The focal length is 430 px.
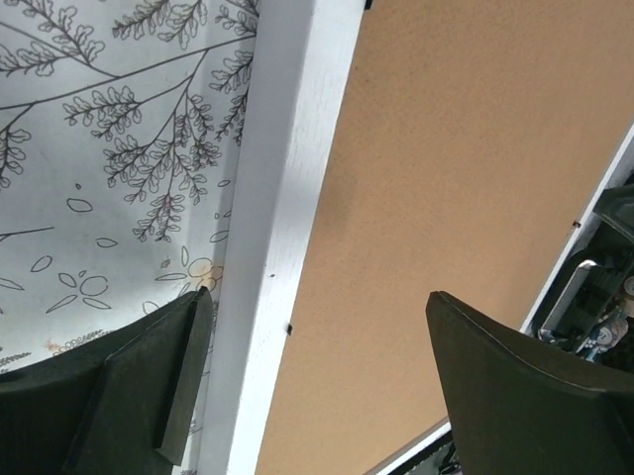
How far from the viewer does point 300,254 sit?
6.06 inches

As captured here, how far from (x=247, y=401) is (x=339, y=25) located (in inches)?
5.77

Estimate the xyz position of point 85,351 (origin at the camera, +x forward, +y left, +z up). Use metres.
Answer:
(0.089, 0.048, -0.024)

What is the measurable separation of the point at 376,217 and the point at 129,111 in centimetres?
10.5

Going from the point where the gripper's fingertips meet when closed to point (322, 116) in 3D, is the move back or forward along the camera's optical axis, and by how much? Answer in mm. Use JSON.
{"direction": "back", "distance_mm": 19}

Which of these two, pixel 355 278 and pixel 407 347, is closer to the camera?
pixel 355 278

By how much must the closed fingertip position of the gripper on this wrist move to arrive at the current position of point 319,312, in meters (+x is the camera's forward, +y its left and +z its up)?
(0.043, 0.000, -0.013)

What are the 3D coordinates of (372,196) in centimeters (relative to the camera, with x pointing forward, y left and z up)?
(17.6, -2.3, 1.7)

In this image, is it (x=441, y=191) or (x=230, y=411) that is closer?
(x=230, y=411)

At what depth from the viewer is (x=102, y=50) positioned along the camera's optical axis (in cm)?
10.8

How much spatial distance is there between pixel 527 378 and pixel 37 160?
12.4 centimetres

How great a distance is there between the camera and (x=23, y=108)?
104 millimetres

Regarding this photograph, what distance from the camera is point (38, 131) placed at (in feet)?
0.353

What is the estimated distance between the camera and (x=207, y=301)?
144 mm

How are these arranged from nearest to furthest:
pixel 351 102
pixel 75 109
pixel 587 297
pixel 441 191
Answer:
pixel 75 109
pixel 351 102
pixel 441 191
pixel 587 297

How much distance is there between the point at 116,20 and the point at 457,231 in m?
0.189

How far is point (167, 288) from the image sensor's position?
0.156 meters

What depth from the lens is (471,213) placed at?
0.236m

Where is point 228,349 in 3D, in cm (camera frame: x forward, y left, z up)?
(17.6, 3.6, -4.6)

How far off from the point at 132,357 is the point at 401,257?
15.0 centimetres

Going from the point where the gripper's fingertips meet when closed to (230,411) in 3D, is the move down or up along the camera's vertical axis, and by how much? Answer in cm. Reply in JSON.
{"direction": "down", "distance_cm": 5.5}

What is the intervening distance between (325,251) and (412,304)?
9.5cm

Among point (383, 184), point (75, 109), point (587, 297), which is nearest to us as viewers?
point (75, 109)

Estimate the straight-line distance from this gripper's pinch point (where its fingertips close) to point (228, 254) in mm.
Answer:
40

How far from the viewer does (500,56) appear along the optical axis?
0.607 feet

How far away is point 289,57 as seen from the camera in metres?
0.120

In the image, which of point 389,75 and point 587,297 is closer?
point 389,75
